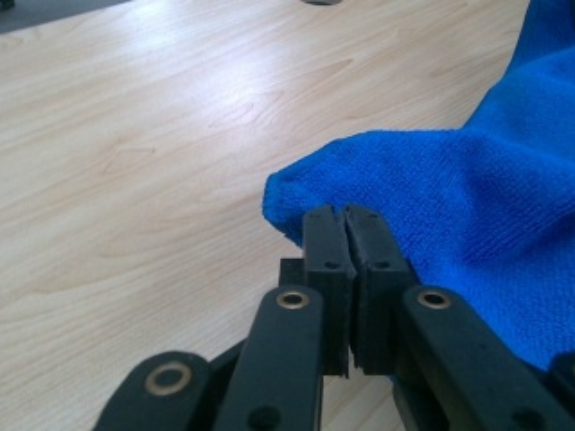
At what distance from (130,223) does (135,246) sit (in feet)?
0.05

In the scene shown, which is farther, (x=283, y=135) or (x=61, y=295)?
(x=283, y=135)

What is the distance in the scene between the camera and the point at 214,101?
0.27 m

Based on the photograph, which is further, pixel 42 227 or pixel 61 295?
pixel 42 227

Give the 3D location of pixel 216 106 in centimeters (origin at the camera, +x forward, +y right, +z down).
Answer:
(26.2, -4.7, -7.3)

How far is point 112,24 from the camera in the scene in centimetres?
32.5

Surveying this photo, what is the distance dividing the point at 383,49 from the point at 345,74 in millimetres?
54

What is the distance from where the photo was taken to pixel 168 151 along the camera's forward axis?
0.766 ft

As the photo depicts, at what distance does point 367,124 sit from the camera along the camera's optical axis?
0.26m

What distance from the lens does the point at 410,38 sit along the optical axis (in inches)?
13.13

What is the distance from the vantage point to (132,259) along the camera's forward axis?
0.19 metres

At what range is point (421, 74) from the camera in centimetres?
29.8

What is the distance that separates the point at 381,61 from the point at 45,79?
246mm

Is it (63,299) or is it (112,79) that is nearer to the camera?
(63,299)

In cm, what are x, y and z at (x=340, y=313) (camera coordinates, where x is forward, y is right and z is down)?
(7.9, 1.1, 2.0)

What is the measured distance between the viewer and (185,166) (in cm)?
22.7

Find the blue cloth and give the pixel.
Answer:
(495, 207)

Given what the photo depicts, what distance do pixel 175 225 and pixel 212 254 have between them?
27mm
